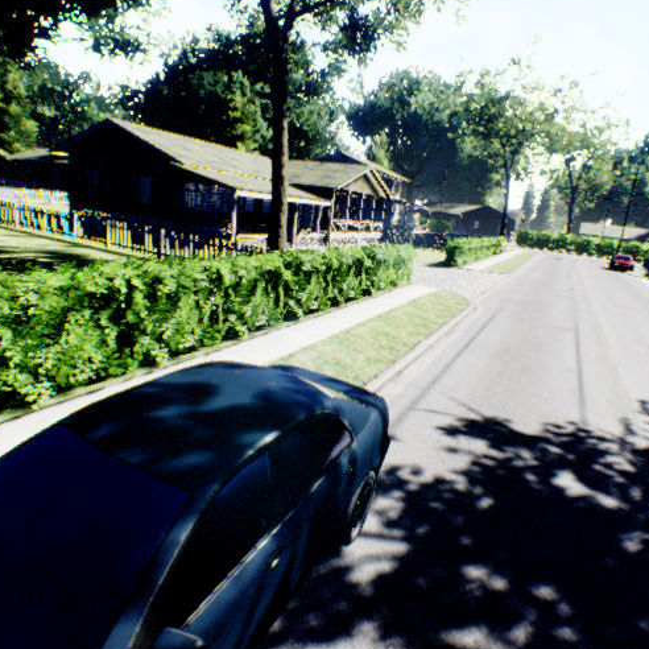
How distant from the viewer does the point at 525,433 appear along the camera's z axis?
6.62m

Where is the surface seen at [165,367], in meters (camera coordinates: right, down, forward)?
(-2.74, 0.72, 7.74)

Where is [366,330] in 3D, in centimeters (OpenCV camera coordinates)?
(112, 13, 1105)

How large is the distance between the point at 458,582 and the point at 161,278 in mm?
6126

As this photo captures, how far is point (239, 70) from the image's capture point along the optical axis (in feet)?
204

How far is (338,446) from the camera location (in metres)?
3.73

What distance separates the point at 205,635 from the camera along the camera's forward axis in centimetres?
238

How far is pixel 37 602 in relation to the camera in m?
2.18

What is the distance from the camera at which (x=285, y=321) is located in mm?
11569

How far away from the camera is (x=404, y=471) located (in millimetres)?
5457

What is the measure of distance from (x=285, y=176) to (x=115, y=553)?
49.6 ft

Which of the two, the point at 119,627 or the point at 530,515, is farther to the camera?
the point at 530,515

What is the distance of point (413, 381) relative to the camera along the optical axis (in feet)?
27.3

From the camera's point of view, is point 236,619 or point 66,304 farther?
point 66,304

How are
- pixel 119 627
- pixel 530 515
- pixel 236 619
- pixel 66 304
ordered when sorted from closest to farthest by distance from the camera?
pixel 119 627, pixel 236 619, pixel 530 515, pixel 66 304

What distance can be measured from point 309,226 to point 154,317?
2999cm

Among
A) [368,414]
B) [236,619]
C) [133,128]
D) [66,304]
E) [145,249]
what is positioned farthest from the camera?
[133,128]

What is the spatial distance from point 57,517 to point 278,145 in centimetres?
1505

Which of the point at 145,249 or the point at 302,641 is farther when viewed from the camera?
the point at 145,249

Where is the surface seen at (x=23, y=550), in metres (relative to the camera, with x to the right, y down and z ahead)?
(-1.51, 1.14, 2.38)

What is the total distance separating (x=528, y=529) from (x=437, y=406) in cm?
286

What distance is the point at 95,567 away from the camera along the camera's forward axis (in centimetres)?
227

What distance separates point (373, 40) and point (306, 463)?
1669 centimetres
